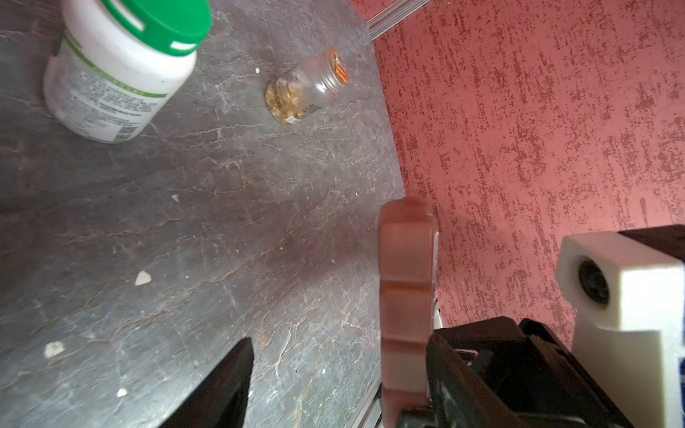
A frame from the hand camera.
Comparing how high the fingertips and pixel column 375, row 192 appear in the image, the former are lower.
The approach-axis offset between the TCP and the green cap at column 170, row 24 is 67mm.
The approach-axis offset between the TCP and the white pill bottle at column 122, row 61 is 67mm.
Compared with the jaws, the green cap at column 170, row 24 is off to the left.
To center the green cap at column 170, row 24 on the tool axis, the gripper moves 72mm to the left and 109mm up.
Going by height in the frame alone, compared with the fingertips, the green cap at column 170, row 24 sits higher.
